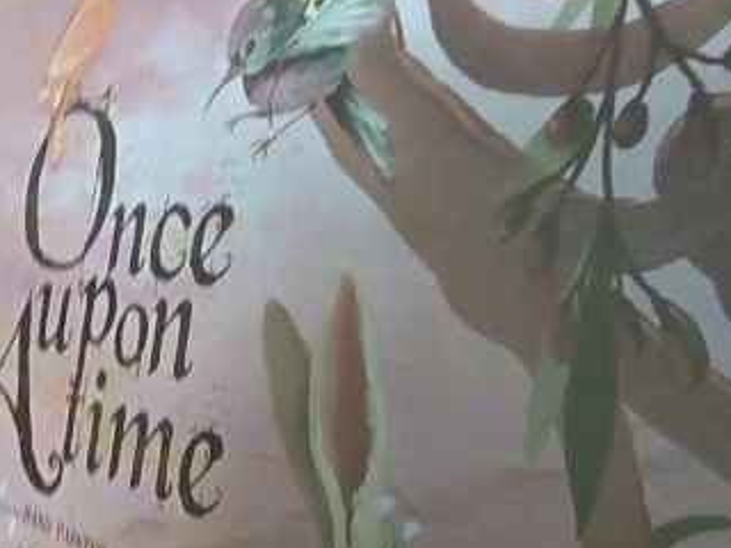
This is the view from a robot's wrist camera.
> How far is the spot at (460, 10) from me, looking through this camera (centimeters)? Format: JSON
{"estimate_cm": 10.0}
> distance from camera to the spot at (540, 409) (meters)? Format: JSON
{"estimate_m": 0.088}
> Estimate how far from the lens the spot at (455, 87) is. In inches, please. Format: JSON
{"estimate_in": 3.9}
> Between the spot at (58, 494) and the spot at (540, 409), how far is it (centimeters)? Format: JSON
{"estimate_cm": 8.1}
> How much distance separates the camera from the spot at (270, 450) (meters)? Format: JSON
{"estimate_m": 0.109}
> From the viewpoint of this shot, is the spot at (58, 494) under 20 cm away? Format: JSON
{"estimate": true}
